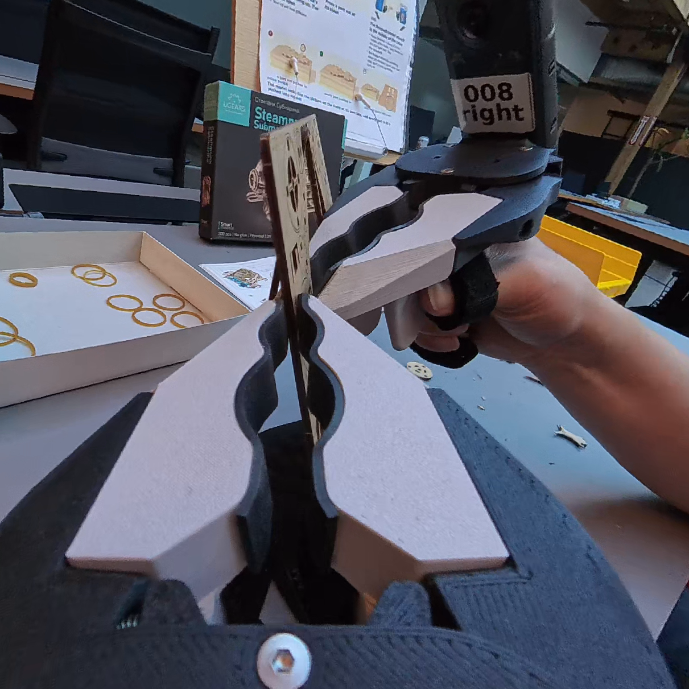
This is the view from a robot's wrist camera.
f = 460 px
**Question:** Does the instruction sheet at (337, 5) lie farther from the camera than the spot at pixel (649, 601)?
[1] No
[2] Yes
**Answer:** [2]

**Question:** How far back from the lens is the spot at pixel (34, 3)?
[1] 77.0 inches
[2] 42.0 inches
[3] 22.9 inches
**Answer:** [1]

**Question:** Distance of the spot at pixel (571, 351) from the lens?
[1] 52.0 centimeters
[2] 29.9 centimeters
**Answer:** [2]

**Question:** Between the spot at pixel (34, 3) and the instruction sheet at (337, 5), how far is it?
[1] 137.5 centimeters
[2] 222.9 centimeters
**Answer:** [2]

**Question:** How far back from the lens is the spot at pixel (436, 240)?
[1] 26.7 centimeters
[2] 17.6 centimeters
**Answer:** [2]

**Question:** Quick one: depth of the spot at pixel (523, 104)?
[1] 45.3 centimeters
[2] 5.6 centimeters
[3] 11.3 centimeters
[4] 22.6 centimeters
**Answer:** [4]

